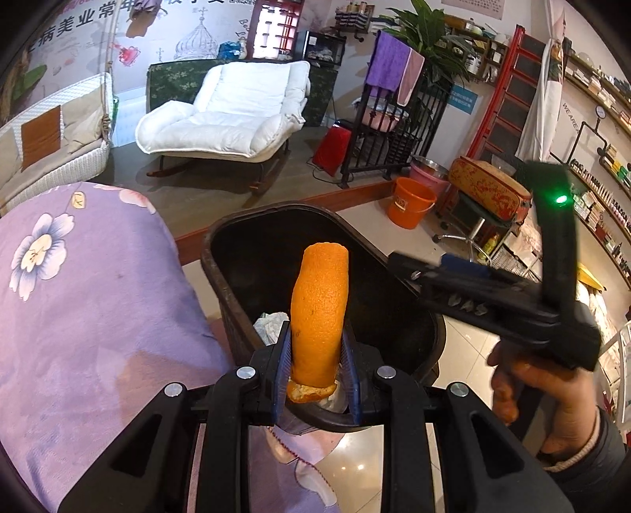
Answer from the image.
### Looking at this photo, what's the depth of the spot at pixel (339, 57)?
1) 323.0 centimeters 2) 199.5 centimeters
2

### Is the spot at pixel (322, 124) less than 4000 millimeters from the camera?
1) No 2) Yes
2

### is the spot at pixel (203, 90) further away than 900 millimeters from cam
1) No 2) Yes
2

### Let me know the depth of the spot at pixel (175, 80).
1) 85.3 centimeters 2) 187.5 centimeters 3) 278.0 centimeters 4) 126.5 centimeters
4

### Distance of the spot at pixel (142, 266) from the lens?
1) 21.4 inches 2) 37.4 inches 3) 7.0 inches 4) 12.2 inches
3

